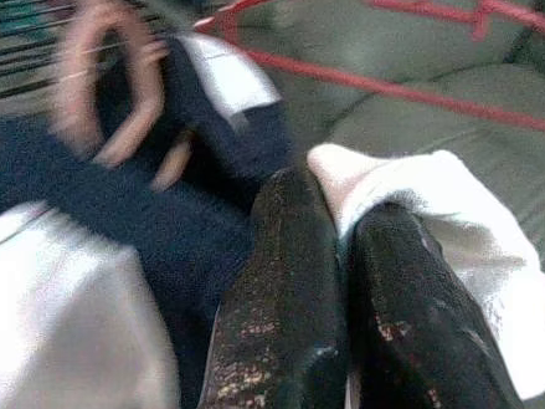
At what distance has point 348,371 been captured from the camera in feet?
0.206

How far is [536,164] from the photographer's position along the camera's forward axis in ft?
2.368

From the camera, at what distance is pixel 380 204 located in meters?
0.079

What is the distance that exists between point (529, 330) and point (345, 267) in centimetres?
4.7

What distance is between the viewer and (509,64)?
3.219 feet

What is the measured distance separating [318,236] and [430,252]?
1.5 cm

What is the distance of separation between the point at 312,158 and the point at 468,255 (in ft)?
0.115

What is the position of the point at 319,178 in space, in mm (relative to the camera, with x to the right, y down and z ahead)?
(8, -5, 89)

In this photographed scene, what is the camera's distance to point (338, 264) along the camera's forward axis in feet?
0.228

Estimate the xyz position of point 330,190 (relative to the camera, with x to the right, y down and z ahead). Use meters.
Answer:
(0.010, -0.002, 0.084)

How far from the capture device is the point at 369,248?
70 millimetres

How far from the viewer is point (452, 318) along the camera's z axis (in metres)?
0.059

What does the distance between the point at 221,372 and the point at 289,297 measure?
1.2 cm

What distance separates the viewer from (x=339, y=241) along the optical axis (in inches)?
2.96

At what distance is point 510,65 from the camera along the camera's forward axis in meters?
0.978

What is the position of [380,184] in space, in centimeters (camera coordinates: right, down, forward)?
(1.7, -0.3, 7.8)

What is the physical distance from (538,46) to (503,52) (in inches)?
2.75

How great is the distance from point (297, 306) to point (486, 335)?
0.023m
